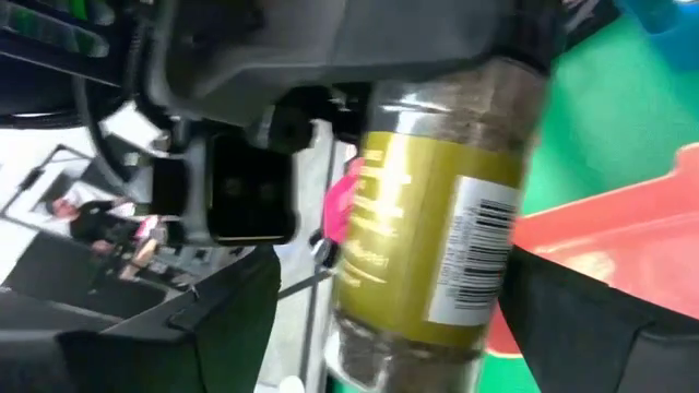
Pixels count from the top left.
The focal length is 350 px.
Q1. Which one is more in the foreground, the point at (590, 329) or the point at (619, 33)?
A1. point at (590, 329)

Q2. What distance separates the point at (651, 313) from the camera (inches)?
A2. 2.5

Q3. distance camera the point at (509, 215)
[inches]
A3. 3.1

